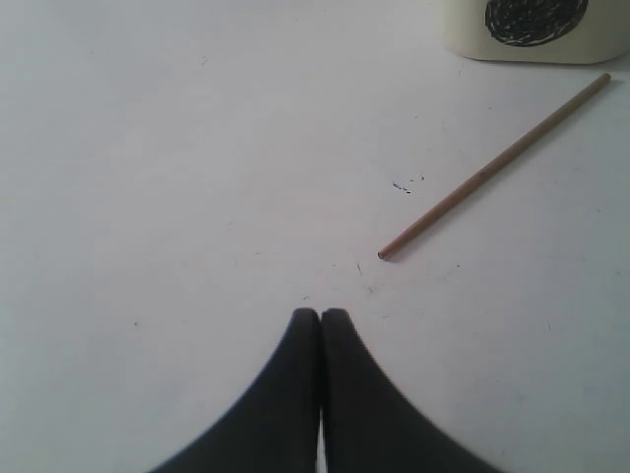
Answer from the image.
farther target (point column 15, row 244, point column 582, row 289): Point column 15, row 244
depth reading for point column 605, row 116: 369 millimetres
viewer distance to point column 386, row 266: 290 millimetres
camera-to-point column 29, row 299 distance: 306 millimetres
